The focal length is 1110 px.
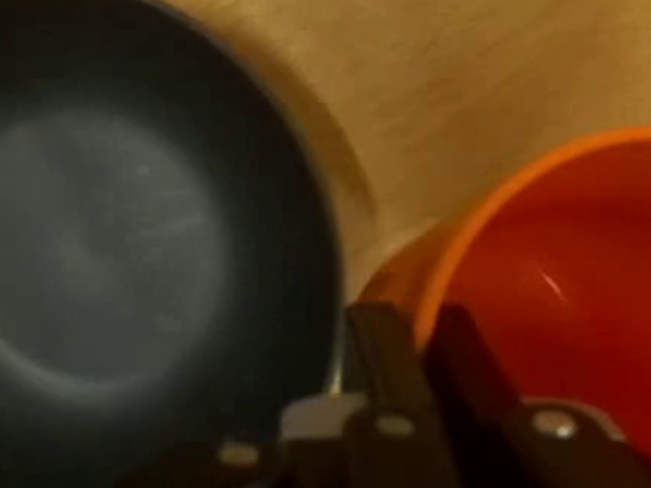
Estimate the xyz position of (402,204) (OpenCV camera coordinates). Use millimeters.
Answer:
(24, -13, 361)

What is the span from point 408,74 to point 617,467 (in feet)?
0.798

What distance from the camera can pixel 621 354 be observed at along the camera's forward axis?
23.9cm

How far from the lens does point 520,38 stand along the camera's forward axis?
34.9 centimetres

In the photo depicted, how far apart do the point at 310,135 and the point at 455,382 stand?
0.717ft

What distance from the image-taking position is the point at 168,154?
360 millimetres

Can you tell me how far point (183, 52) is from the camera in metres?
0.305

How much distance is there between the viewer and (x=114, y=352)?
14.64 inches

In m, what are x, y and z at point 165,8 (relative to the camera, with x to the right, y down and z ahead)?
(-0.042, -0.061, 0.285)

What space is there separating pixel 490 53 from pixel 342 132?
0.168ft

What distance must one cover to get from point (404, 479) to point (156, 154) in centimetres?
25.8

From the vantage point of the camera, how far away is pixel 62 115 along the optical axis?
0.358m

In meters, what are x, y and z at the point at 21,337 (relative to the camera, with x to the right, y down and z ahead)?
(-0.104, 0.032, 0.372)

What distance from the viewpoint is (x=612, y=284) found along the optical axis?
0.787 ft

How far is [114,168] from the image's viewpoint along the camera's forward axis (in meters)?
0.361

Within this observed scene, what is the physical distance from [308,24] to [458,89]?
51 millimetres

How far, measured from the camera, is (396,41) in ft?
1.152

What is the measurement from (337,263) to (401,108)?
70 millimetres
